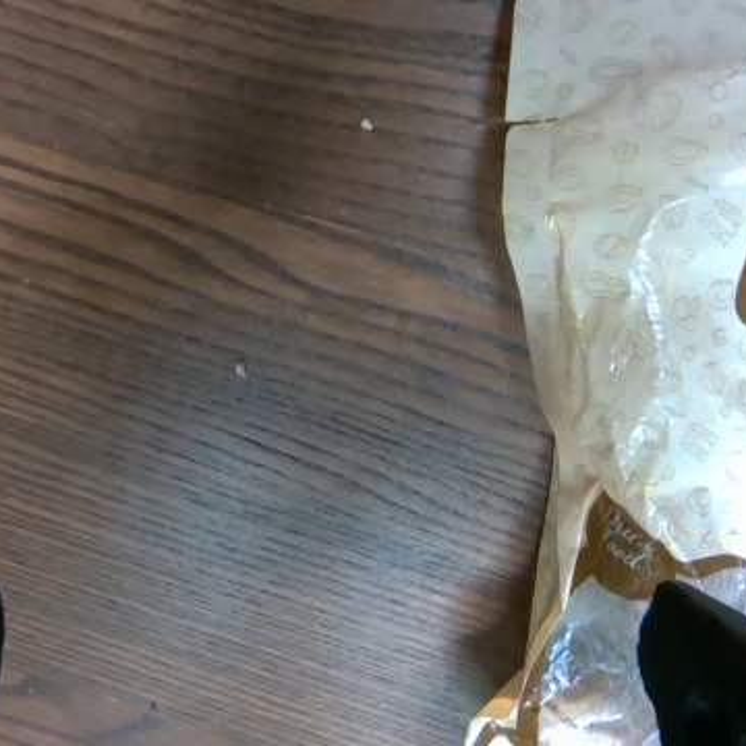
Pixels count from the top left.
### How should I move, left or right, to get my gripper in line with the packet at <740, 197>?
right

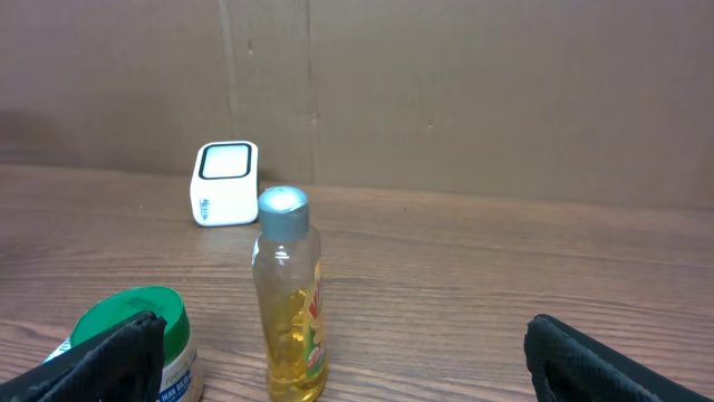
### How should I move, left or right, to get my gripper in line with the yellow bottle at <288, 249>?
left

